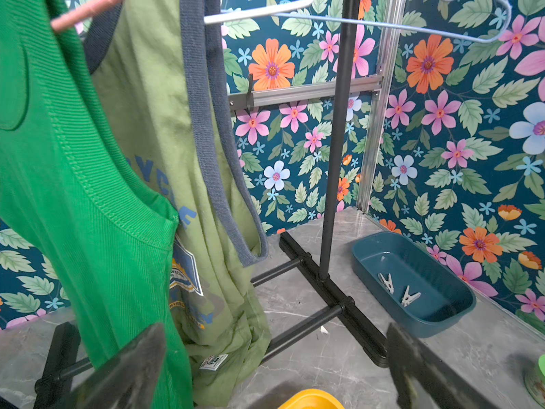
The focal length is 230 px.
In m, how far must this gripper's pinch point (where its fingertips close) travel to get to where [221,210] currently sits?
0.149

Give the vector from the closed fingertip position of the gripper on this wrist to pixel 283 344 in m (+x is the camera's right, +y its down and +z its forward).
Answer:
(0.019, 0.204, 0.348)

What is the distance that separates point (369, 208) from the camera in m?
0.851

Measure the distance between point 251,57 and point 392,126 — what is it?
45.6 cm

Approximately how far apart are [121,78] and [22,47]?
0.216 ft

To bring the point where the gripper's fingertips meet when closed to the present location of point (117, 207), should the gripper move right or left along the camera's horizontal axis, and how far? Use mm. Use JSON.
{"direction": "left", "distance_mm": 114}

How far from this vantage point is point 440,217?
2.050ft

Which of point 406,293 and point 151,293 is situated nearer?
point 151,293

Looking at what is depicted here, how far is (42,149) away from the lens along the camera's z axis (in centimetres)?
17.7

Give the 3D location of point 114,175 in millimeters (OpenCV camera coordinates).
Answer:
(-105, -18, 156)

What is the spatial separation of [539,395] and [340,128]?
50.9cm

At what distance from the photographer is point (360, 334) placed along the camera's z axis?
44.0 cm

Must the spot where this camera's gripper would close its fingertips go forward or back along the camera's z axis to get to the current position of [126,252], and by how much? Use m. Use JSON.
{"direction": "forward", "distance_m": 0.089}

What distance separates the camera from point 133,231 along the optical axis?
181mm

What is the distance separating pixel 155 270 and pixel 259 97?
46.3 centimetres

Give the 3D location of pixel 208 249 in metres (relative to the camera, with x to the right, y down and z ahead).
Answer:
(-0.068, 0.045, 0.248)

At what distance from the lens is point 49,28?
0.358 feet

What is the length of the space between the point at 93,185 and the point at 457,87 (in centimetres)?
70.3

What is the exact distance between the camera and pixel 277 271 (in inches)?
23.52

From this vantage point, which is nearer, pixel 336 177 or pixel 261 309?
pixel 336 177

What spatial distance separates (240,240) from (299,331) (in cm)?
30.9

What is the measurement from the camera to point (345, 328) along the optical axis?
18.57 inches

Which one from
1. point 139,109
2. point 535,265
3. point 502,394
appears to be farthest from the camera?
point 535,265

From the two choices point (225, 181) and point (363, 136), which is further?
point (363, 136)

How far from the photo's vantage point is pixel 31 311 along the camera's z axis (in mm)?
554

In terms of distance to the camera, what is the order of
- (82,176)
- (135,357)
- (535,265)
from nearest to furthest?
(135,357), (82,176), (535,265)

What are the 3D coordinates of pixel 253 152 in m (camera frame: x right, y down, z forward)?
(-0.052, -0.131, 0.623)
